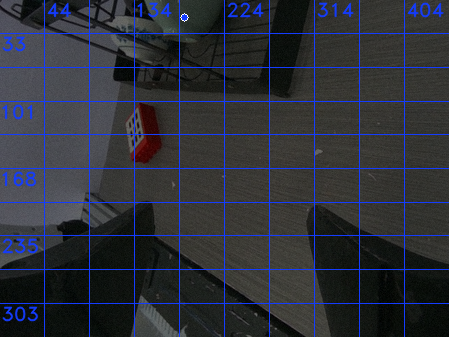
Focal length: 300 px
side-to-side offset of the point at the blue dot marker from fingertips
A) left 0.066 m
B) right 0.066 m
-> A) left 0.066 m
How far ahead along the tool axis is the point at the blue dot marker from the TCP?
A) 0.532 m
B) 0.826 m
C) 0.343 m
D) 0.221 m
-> C) 0.343 m
